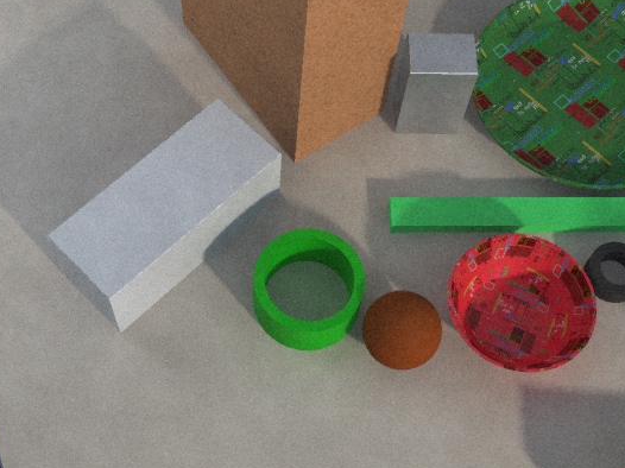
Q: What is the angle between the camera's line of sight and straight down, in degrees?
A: about 26°
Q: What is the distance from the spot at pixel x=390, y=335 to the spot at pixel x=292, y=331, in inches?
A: about 3.2 inches
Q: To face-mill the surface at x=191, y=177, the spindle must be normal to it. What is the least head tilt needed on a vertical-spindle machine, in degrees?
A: about 0°
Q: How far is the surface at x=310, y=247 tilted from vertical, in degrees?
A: about 0°
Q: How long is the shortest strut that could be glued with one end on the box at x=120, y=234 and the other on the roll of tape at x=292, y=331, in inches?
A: about 1.7 inches
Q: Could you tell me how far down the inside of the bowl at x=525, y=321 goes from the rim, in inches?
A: about 1.5 inches
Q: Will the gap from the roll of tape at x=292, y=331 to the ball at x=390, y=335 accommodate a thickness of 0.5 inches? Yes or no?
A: no
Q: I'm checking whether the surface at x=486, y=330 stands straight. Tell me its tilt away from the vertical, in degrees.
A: about 90°
